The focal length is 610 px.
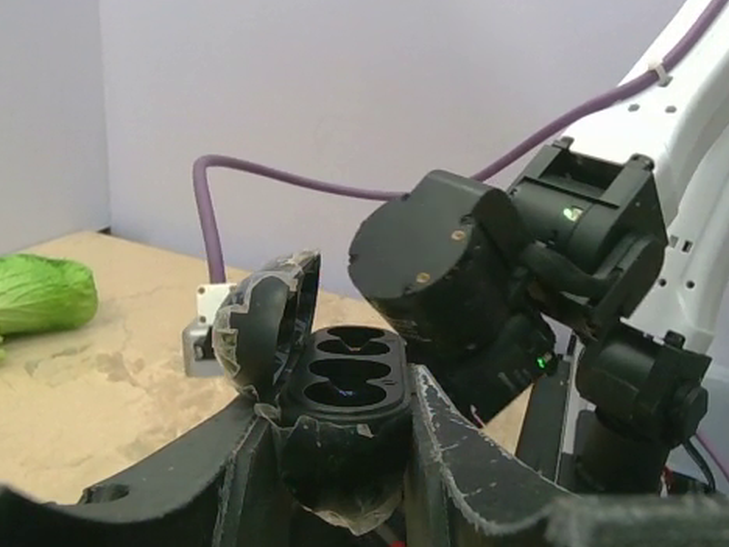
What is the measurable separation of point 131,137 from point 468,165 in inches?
20.41

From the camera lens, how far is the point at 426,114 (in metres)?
0.748

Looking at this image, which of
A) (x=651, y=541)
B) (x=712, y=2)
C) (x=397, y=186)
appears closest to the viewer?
(x=651, y=541)

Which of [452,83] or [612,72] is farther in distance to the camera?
[452,83]

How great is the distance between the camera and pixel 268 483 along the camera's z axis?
3.83 inches

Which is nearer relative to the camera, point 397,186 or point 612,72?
point 612,72

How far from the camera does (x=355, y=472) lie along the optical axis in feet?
0.344

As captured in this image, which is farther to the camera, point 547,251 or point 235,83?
point 235,83

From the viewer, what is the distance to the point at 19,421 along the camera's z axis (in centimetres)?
50.8

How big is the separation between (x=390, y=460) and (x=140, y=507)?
0.052m

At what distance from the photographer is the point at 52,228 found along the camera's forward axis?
889mm

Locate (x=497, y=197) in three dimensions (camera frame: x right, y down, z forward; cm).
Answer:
(5.4, -3.1, 24.4)

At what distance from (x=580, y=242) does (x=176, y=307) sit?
557mm

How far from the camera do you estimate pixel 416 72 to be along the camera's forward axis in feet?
2.422

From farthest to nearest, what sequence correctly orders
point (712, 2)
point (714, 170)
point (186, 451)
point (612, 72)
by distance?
1. point (612, 72)
2. point (714, 170)
3. point (712, 2)
4. point (186, 451)

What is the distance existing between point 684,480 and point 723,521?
570 millimetres

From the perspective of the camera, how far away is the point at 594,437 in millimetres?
478

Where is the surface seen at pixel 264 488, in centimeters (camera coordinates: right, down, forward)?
(-1.5, 3.3, 9.3)

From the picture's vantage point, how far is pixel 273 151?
84.3 cm

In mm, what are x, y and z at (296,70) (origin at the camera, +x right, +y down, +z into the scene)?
(-88, -263, 795)

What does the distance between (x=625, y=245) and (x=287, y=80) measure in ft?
2.019

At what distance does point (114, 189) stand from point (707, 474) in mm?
888

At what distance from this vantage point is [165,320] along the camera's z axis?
0.703 meters
